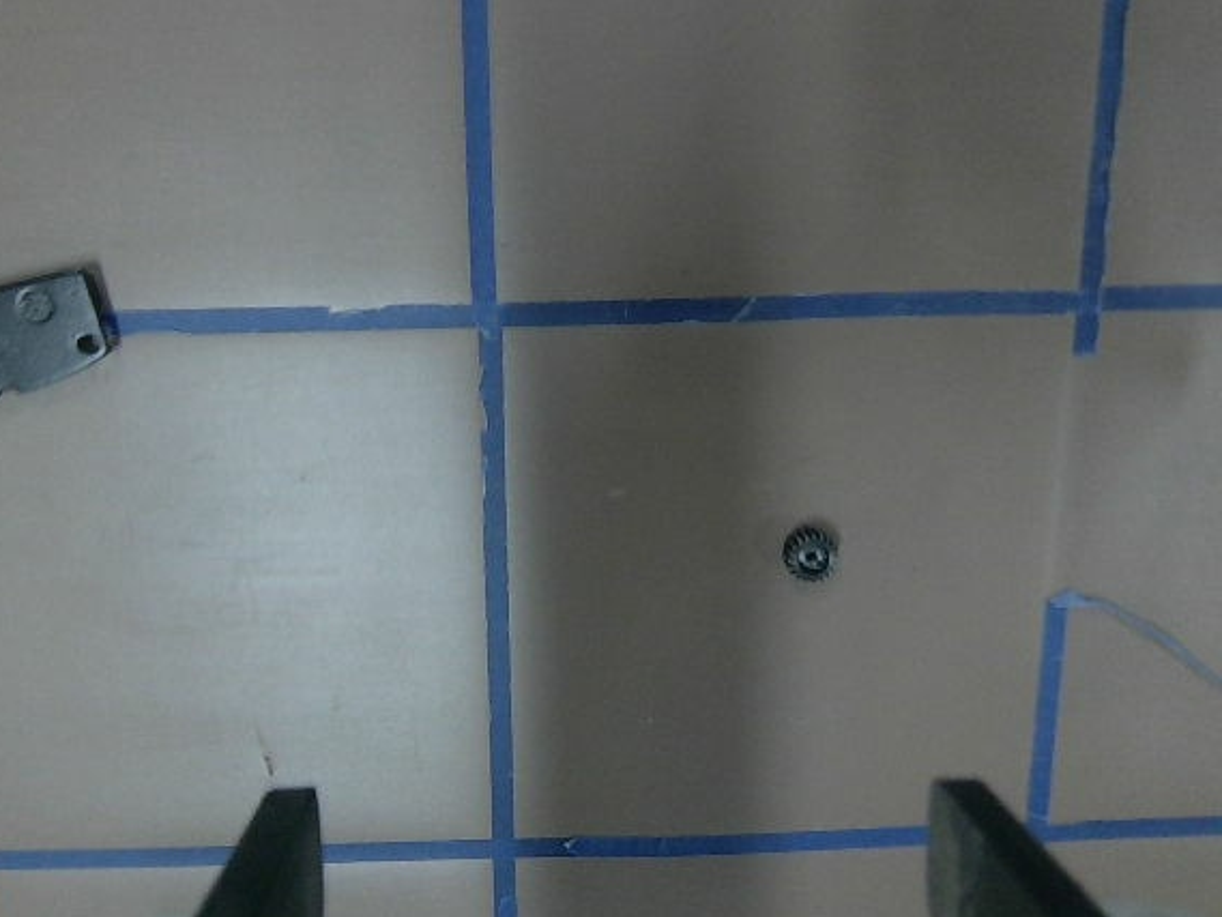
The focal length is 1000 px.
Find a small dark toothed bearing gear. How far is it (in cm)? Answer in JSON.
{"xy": [808, 548], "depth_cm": 41.8}
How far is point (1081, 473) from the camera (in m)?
0.418
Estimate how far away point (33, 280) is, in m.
0.393
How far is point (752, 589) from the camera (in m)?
0.428
